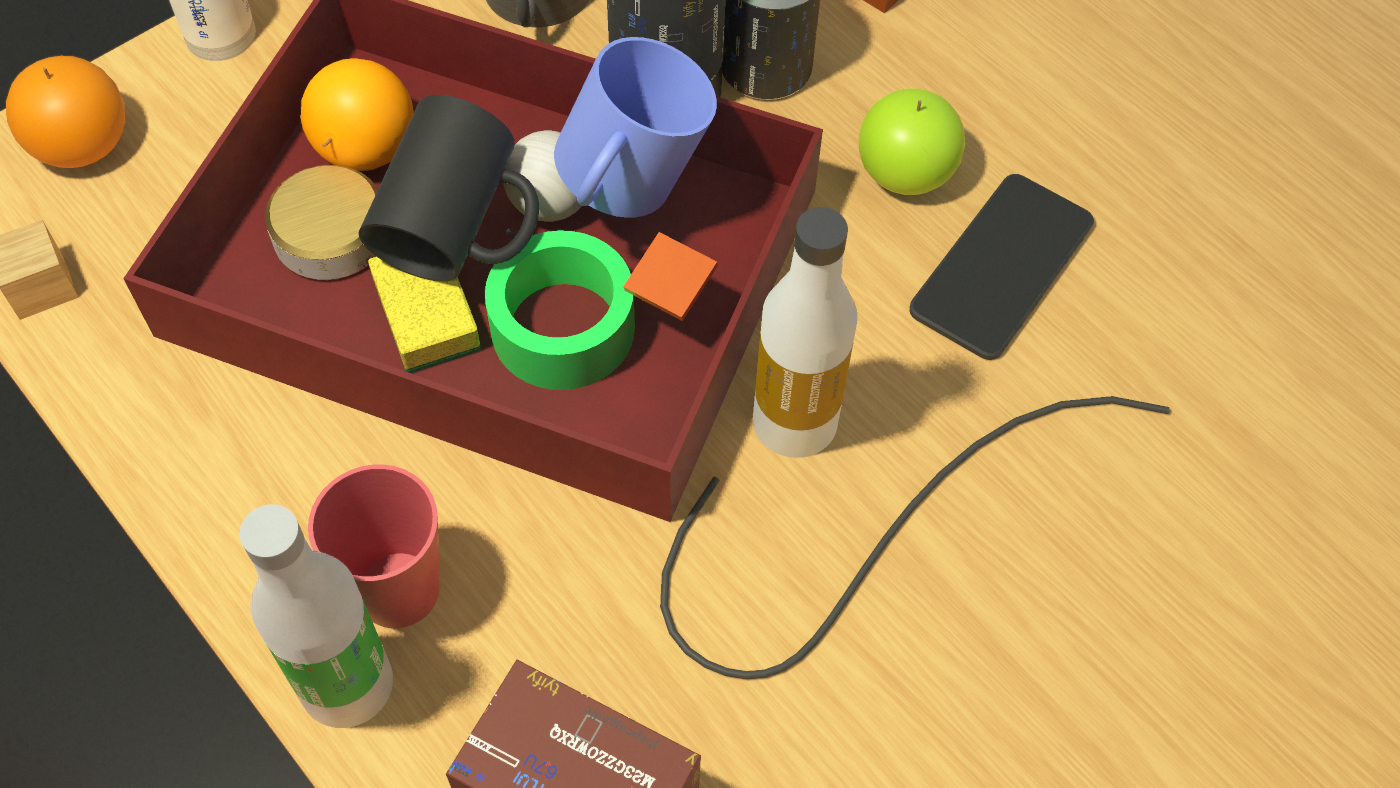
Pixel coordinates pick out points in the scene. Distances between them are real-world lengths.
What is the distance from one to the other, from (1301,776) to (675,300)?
509mm

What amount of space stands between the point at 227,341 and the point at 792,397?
39.6 cm

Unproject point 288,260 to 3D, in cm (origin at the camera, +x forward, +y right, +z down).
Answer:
(117.4, -29.9, -9.7)

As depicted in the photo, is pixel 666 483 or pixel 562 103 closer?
pixel 666 483

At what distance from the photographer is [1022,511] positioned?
110.7 centimetres

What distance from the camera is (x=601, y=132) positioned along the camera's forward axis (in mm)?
1103

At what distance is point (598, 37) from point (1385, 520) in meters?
0.70

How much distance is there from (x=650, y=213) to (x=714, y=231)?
5.1 cm

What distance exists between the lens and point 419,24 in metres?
1.24

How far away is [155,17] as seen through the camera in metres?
2.25

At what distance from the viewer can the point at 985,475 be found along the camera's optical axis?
3.677 ft

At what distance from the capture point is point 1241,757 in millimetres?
1024

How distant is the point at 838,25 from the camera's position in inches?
52.11

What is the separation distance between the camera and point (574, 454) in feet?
3.50

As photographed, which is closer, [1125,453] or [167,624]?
[1125,453]

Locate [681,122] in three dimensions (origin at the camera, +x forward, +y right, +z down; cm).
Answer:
(117.0, -1.3, -19.6)

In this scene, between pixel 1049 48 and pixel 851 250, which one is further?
pixel 1049 48
